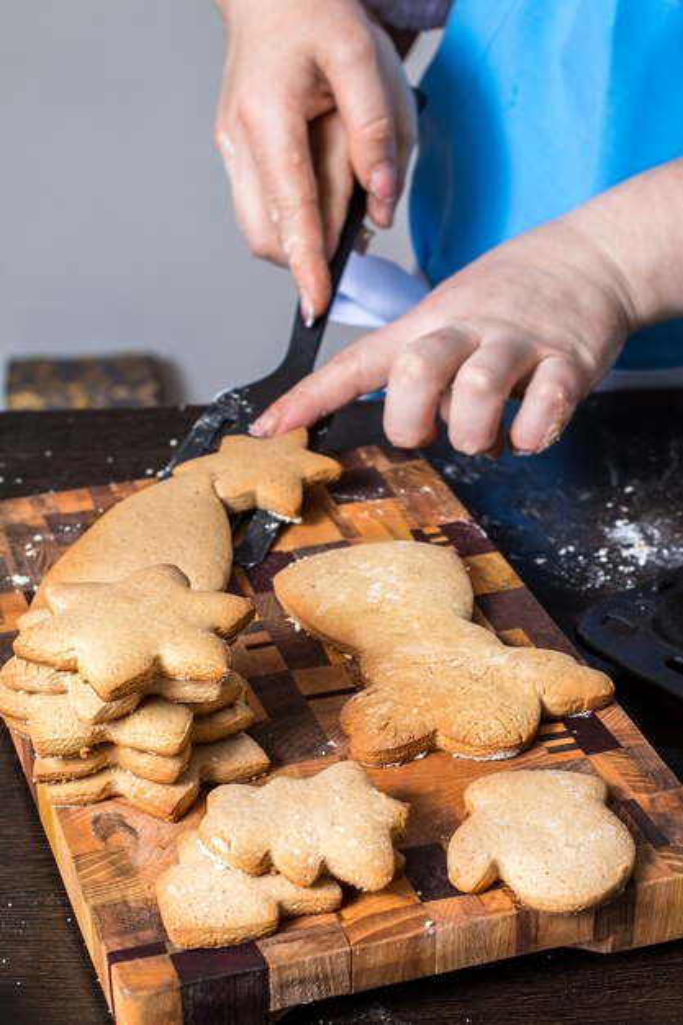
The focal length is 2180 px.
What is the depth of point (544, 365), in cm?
102.7
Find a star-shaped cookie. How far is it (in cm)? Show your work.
Pixel: (135, 631)
Edges: (17, 637), (251, 618)
Span in the image = √((251 - 17)² + (637 - 618)²) = 235 px
Real span ≈ 8.7 cm
Depth = focal length · real span / span in the image = 2180 · 8.7 / 235 = 80.7 cm
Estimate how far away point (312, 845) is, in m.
0.774
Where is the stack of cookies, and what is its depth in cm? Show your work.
Pixel: (279, 853)
Edges: (161, 909), (400, 801)
Span in the image = √((400 - 161)² + (909 - 801)²) = 262 px
Real span ≈ 9.3 cm
Depth = focal length · real span / span in the image = 2180 · 9.3 / 262 = 77.4 cm
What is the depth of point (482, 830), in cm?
79.6
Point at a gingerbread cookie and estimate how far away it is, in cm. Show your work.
Pixel: (428, 657)
Edges: (287, 568), (562, 716)
Span in the image = √((562 - 287)² + (716 - 568)²) = 312 px
Real span ≈ 12.6 cm
Depth = focal length · real span / span in the image = 2180 · 12.6 / 312 = 88.0 cm
